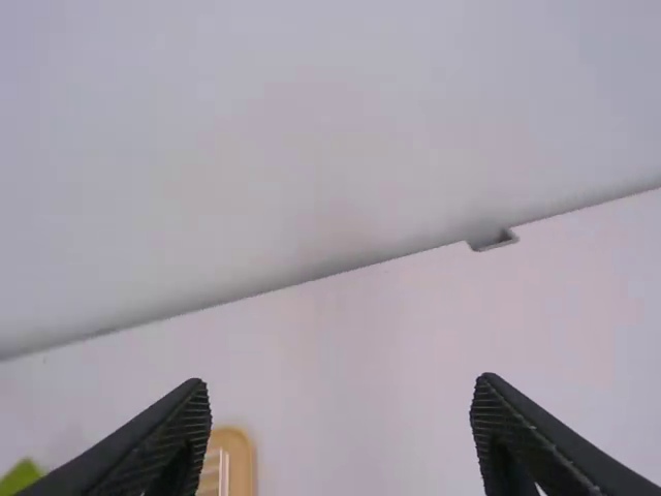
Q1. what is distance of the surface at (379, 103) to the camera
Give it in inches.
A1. It's 18.0 in away.

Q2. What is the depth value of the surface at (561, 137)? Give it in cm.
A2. The camera is 52.3 cm from the surface at (561, 137).

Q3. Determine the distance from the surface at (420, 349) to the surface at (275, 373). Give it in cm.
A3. It's about 16.9 cm.

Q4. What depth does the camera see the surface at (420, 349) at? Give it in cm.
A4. The camera is 45.5 cm from the surface at (420, 349).

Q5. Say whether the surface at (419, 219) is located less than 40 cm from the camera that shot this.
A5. nope

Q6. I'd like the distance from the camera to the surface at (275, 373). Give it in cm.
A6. Roughly 46.6 cm from the viewpoint.

